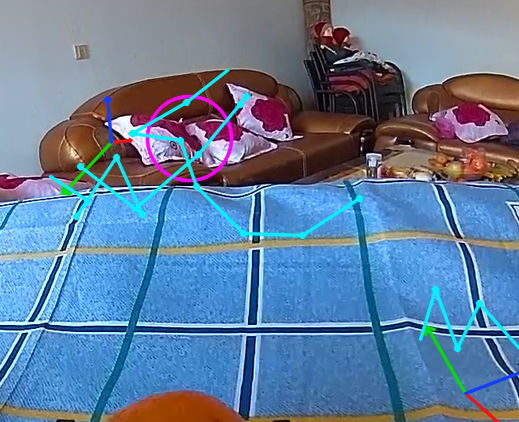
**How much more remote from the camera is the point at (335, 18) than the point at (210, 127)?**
1.60 m.

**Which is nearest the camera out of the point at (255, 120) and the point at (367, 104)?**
The point at (255, 120).

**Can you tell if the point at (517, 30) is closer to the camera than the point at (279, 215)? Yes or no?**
No.

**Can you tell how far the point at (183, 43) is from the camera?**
3.23 m.

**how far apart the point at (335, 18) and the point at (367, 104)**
1.08 m.

